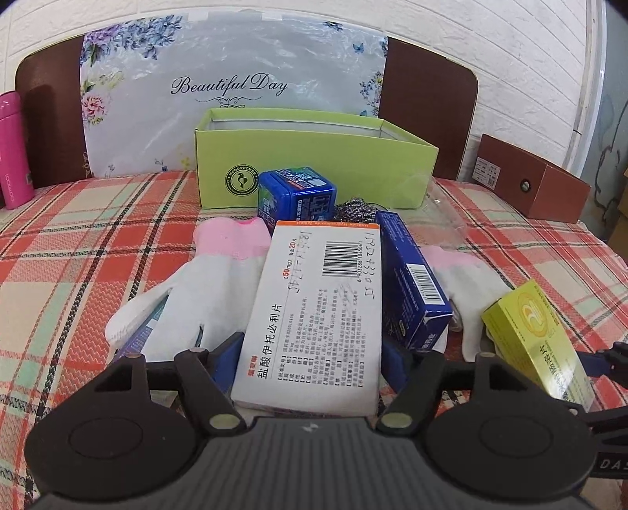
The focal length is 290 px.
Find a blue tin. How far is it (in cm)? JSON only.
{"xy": [298, 196], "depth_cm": 23.6}
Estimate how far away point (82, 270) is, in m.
0.199
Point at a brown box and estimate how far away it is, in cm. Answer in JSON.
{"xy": [537, 188], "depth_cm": 38.5}
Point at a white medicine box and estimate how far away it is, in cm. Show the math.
Location: (318, 314)
Opposite edges: (251, 313), (381, 321)
Apparent size = √((381 − 251)² + (321 − 313)²) = 130 px
Physical size ≈ 6.2 cm
Distance from the camera = focal length × physical size ÷ apparent size = 290 × 6.2 ÷ 130 = 13.8 cm
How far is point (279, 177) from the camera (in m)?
0.252
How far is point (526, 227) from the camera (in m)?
0.392
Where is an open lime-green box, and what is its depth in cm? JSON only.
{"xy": [373, 163], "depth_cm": 30.5}
